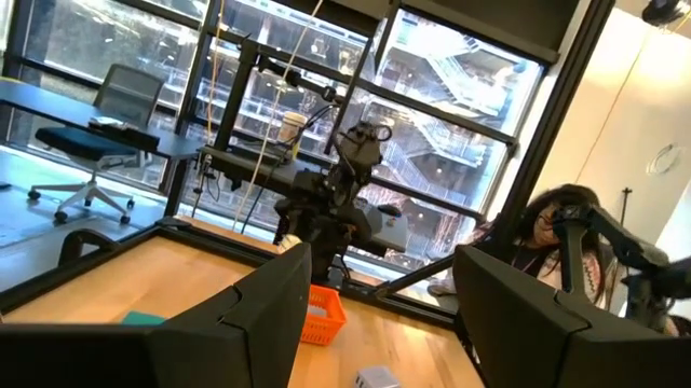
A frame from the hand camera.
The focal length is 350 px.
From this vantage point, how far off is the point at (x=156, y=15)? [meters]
3.20 metres

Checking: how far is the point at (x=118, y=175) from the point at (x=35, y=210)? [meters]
0.82 metres

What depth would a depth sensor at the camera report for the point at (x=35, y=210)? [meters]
2.47 metres

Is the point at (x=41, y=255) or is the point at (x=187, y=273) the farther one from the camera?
The point at (x=41, y=255)

